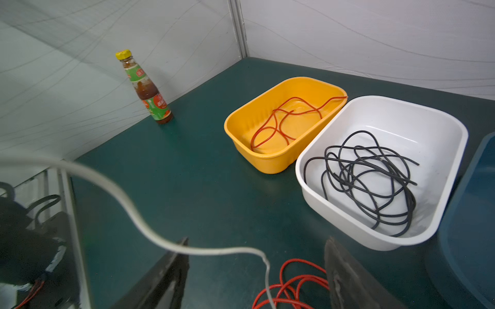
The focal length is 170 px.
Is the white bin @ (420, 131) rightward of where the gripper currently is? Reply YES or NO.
YES.
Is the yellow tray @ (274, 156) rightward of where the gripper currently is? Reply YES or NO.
YES.
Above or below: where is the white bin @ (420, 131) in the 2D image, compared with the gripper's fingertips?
Above.
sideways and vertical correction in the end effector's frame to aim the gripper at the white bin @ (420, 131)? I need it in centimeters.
28.7 centimeters right, 2.3 centimeters down.
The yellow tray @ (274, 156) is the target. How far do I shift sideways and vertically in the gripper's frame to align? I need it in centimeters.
3.1 centimeters right, 4.7 centimeters down.
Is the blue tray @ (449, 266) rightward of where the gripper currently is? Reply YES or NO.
YES.
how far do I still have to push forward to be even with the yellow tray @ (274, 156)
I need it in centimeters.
18.2 centimeters forward.
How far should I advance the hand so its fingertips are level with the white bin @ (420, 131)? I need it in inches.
Approx. 8.6 inches.
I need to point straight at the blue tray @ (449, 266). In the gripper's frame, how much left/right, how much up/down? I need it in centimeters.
17.3 centimeters right, 7.1 centimeters down.
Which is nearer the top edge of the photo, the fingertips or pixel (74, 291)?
The fingertips.
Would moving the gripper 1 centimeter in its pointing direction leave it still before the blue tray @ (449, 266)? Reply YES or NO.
YES.
